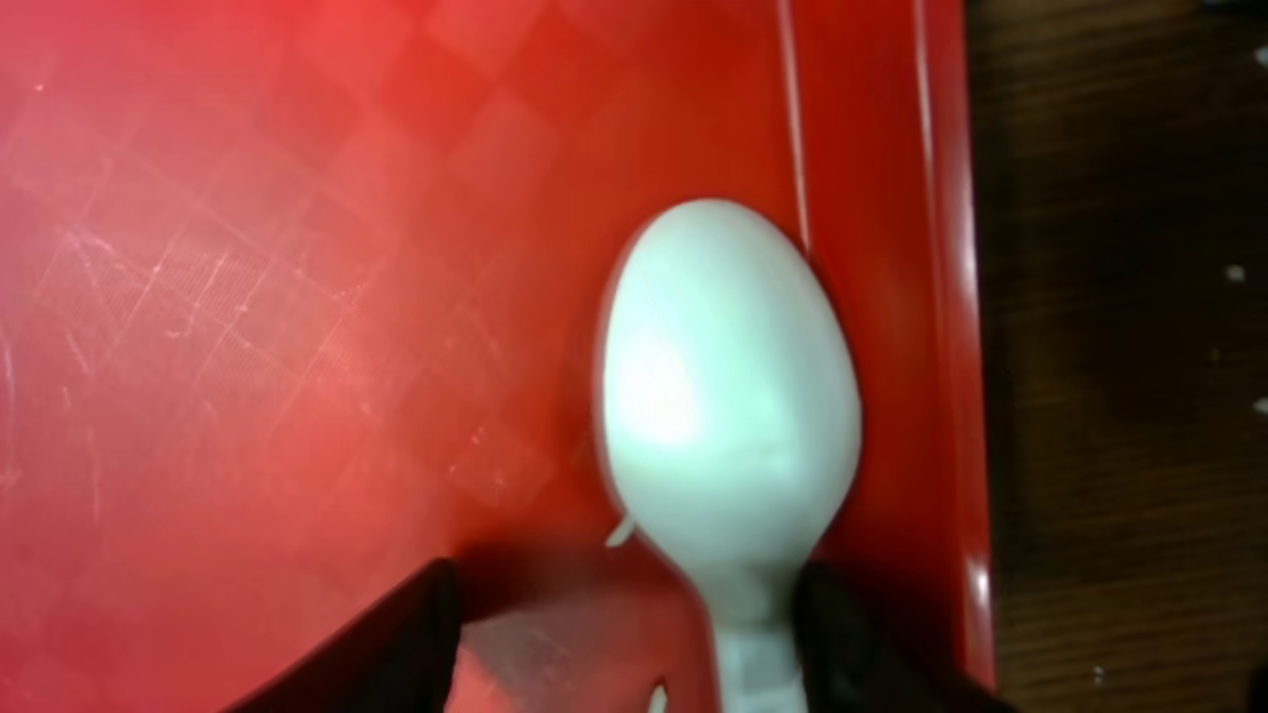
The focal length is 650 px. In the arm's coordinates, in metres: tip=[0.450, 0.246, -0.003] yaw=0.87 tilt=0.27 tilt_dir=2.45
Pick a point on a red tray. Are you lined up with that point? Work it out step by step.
Red tray: at (331, 187)
Where the gripper would land: (626, 580)
Error right in the image ~ -0.041 m
Error up in the image ~ 0.058 m
Image right, in the arm's axes = (cos(yaw), sin(yaw)) = (cos(0.87), sin(0.87)) = (0.645, 0.764)
Image up, in the arm's axes = (-sin(yaw), cos(yaw)) = (-0.764, 0.645)
Move = error right * image right + error up * image up = -0.041 * (0.645, 0.764) + 0.058 * (-0.764, 0.645) = (-0.071, 0.006) m
Goal = tip + move = (0.450, 0.246) + (-0.071, 0.006) = (0.379, 0.252) m
Length of the move = sqrt((-0.071)**2 + 0.006**2) = 0.071 m
Lined up (within 0.02 m)? 0.071 >= 0.02, so no
